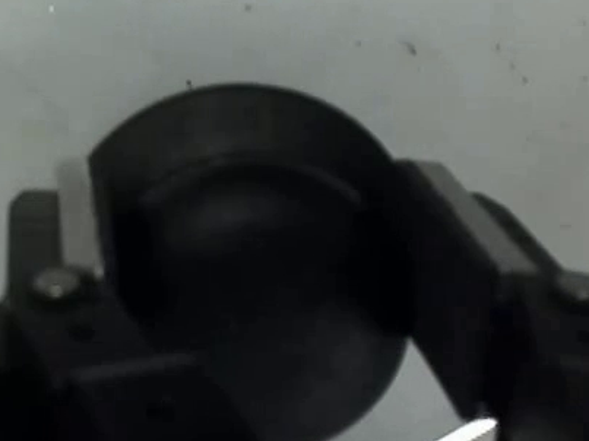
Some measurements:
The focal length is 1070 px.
From pixel 502,276, how far is pixel 409,116?
[A] 0.132m [B] 0.085m
A
From pixel 504,16, how far is pixel 578,129?
[A] 0.077m [B] 0.033m [C] 0.051m
B
From pixel 551,349, how far is pixel 401,178?
[A] 0.055m [B] 0.033m
A
